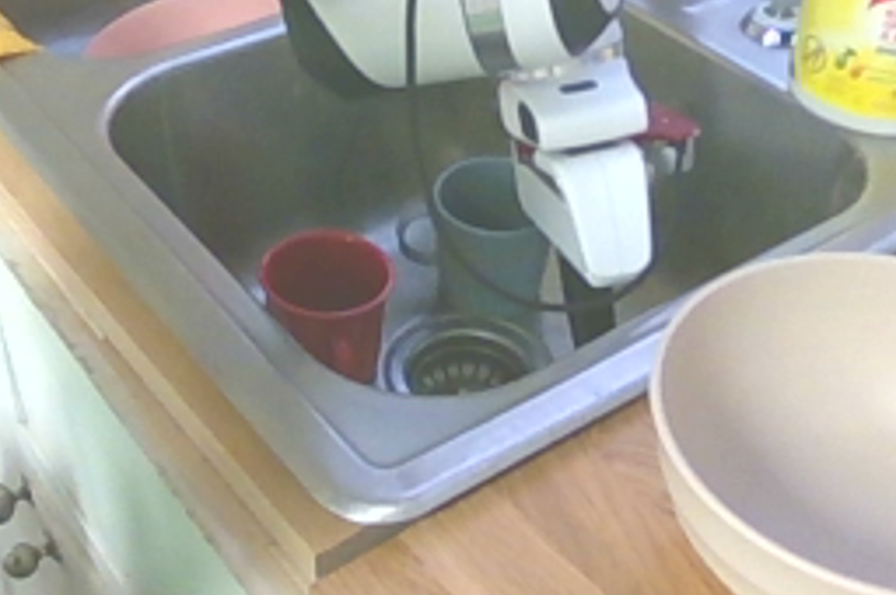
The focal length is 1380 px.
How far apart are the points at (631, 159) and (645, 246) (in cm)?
5.0
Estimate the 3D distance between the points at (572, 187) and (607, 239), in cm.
3.6
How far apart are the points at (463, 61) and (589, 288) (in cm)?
19.9
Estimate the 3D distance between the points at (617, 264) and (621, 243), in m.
0.012
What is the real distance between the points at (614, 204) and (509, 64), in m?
0.102
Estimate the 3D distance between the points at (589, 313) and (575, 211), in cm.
12.0
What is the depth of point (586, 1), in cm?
70.8
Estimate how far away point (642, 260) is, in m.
0.773
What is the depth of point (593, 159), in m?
0.771
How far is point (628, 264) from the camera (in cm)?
77.3
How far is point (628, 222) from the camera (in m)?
0.768
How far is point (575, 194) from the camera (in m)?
0.765
